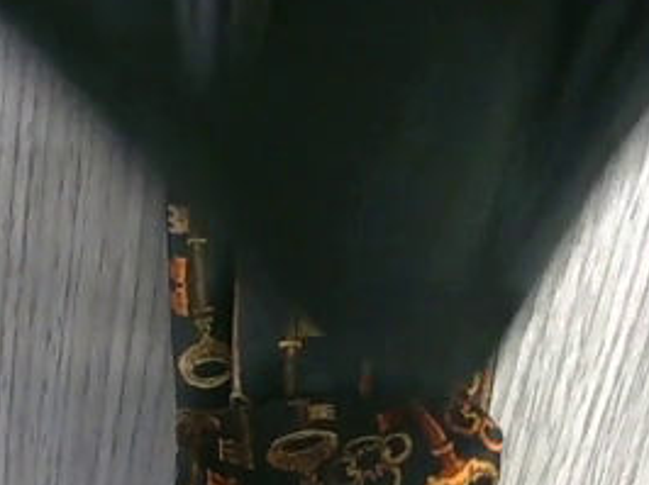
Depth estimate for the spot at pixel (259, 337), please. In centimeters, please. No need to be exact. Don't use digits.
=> thirteen centimetres
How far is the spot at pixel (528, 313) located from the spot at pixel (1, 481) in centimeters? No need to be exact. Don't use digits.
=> nine centimetres
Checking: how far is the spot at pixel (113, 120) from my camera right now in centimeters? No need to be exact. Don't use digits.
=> fourteen centimetres
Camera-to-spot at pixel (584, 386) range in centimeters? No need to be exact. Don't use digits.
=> fifteen centimetres
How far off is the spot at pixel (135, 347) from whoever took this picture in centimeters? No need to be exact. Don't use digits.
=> fourteen centimetres
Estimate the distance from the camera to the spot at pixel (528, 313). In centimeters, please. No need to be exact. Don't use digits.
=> fourteen centimetres
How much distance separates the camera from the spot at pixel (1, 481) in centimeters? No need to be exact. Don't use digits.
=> fifteen centimetres
